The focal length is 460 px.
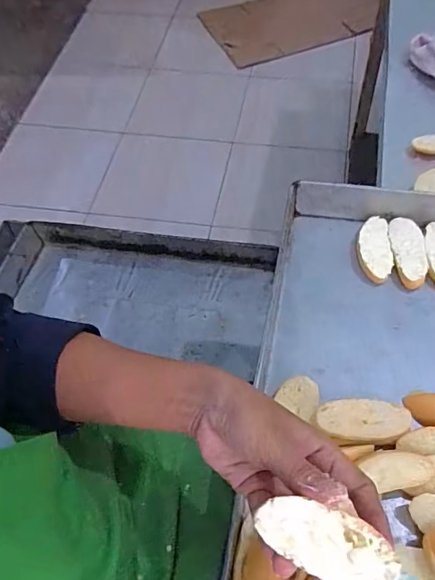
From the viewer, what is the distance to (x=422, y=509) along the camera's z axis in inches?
14.65

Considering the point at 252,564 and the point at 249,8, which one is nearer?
the point at 252,564

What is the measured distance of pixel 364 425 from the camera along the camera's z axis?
1.349 ft

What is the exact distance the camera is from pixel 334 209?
1.979 feet

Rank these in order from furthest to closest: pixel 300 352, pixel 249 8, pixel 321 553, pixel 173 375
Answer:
pixel 249 8
pixel 300 352
pixel 173 375
pixel 321 553

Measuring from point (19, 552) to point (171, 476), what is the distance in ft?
0.680

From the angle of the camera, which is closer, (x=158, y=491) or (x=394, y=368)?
(x=158, y=491)

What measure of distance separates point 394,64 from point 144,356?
716 millimetres

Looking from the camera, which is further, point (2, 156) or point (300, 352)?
point (2, 156)

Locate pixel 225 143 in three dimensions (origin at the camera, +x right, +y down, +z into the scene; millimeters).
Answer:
(38, -500, 1724)

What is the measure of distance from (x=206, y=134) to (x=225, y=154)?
0.387ft

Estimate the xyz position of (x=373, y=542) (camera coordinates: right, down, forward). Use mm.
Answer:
(82, 133, 218)

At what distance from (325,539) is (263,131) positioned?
1.645 meters

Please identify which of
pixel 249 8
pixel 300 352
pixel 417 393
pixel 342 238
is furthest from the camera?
pixel 249 8

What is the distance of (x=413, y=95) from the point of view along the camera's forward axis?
2.592ft

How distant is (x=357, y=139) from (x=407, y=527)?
140.5 cm

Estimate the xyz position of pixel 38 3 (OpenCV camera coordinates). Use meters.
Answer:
(-0.748, -1.189, 2.242)

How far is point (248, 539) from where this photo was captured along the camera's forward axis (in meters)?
0.363

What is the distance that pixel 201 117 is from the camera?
5.928 ft

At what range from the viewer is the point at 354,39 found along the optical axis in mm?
1905

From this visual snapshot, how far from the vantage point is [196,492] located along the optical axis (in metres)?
0.426

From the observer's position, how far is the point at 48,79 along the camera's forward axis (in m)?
1.992

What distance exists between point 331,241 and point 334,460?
0.367 meters
